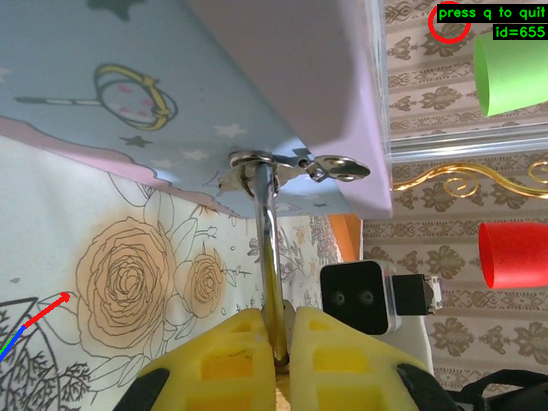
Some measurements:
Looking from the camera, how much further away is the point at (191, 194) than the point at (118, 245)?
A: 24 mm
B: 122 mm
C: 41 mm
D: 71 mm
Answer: A
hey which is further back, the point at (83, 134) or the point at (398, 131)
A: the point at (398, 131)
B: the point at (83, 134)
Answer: A
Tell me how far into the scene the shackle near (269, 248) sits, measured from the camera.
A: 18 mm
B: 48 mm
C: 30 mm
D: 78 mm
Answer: D
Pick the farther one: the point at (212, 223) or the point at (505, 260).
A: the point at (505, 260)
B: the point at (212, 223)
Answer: A
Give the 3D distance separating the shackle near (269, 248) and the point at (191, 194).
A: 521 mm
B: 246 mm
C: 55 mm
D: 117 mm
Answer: C
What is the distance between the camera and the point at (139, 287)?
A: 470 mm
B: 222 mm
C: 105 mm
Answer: C
